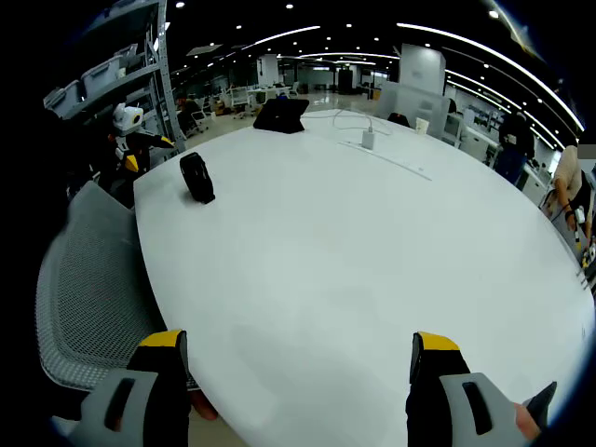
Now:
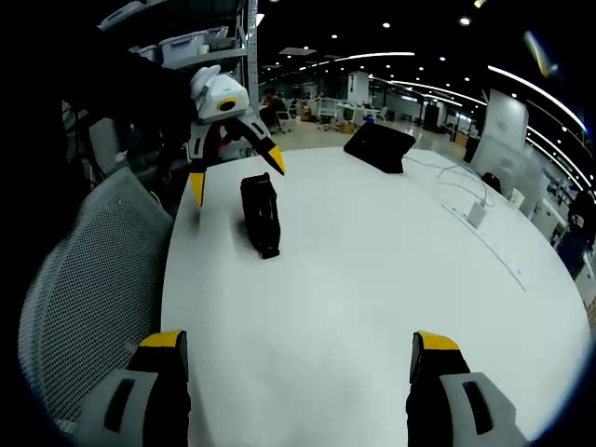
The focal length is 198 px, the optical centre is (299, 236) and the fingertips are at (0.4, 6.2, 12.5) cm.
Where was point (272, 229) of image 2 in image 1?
[207, 183]
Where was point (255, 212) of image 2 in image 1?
[193, 173]
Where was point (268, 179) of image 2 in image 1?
[197, 154]
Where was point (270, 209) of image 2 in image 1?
[202, 170]
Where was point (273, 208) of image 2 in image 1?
[204, 169]
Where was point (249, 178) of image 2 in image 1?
[183, 157]
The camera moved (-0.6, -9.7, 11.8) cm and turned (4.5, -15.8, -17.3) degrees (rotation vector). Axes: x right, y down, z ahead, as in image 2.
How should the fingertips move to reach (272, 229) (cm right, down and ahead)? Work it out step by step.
In image 1: (207, 183)
Lens distortion: too large to triangulate
Depth ≈ 26.8 cm
Right of the camera ≈ -3.8 cm
Down from the camera ≈ -0.9 cm
Offset = (right, down, depth) - fingertips = (-3.8, -0.9, 26.8) - (0.4, 6.2, 12.5) = (-4.2, -7.1, 14.3) cm
Between the fingers? no
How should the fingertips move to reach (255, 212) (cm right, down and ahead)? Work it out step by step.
In image 1: (193, 173)
Lens distortion: too large to triangulate
Depth ≈ 26.3 cm
Right of the camera ≈ -6.0 cm
Down from the camera ≈ -3.2 cm
Offset = (right, down, depth) - fingertips = (-6.0, -3.2, 26.3) - (0.4, 6.2, 12.5) = (-6.4, -9.4, 13.8) cm
Between the fingers? no
